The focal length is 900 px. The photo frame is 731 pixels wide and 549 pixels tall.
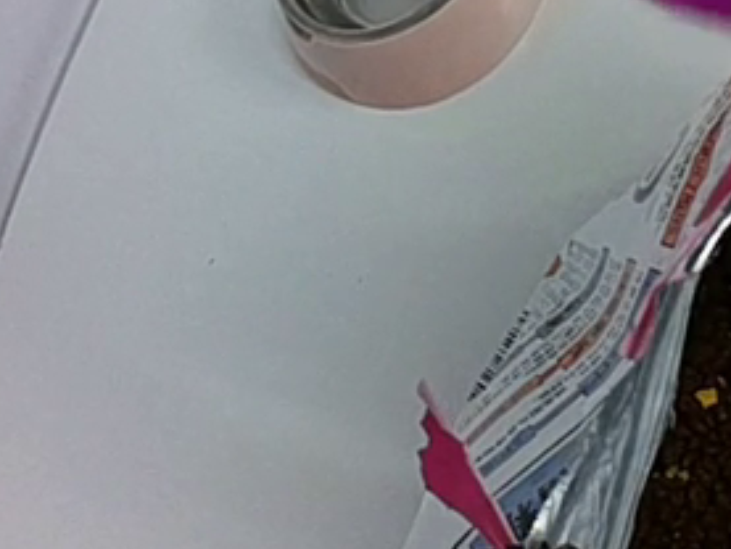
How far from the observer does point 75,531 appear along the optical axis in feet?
1.732

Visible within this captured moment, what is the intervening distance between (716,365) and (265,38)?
366 millimetres

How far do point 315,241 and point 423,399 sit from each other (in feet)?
0.360

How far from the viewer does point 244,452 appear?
48.4cm

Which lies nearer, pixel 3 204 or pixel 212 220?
pixel 212 220

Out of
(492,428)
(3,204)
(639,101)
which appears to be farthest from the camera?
(3,204)

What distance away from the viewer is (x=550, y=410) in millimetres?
111

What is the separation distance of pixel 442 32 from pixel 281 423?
0.723 feet

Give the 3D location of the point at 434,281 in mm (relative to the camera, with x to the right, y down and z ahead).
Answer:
(35, 3, 453)

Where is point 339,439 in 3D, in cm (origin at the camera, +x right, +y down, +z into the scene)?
(-1.5, 8.4, 45.9)

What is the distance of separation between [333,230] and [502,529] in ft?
1.278

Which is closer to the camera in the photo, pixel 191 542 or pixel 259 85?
pixel 191 542

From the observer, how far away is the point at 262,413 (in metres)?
0.483

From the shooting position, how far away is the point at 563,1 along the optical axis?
0.455m

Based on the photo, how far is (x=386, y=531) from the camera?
0.436 metres

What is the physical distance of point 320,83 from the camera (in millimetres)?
516

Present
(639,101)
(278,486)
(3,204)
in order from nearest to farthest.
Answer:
(639,101) < (278,486) < (3,204)

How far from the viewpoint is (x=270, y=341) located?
491mm

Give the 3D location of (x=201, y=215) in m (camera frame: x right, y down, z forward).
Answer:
(-0.098, -0.034, 0.535)

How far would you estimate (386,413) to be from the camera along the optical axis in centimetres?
45.0

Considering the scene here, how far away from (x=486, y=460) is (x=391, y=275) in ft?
1.153

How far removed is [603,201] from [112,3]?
1.308ft

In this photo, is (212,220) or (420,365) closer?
(420,365)
